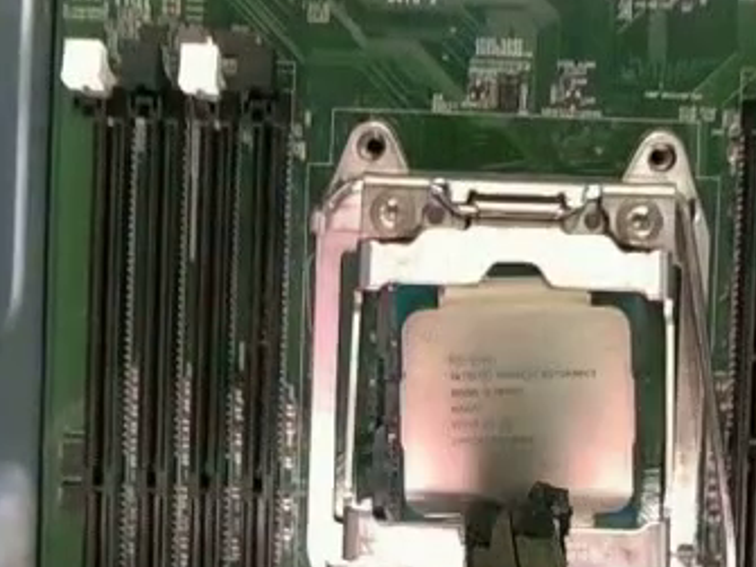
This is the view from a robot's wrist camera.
<question>Numbering the items starting from the image's left edge, which gets number 1, the metal bracket or the cpu?</question>
<answer>The metal bracket</answer>
<question>If you removed whichever of the cpu or the metal bracket is further left in the image, which would remain?</question>
<answer>The cpu</answer>
